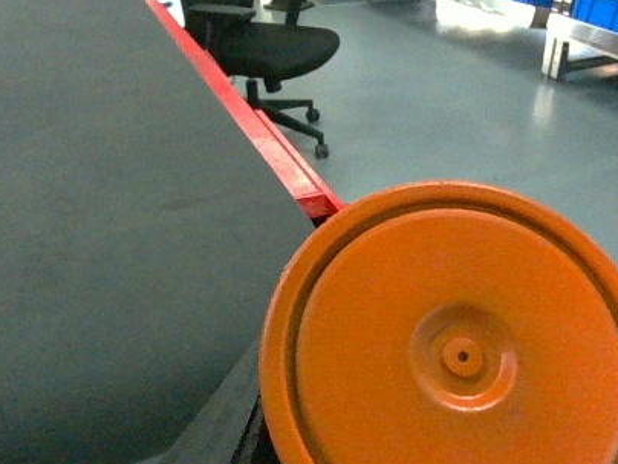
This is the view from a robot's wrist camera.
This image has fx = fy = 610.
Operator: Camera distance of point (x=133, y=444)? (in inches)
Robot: 16.3 inches
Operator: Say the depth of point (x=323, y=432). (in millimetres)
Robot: 68 millimetres
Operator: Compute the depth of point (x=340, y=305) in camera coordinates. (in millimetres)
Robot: 70 millimetres
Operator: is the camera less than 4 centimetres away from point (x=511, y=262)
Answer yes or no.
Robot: no
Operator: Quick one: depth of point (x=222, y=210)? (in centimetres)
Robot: 56.5 centimetres
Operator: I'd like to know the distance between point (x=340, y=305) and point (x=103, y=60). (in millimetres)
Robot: 967 millimetres
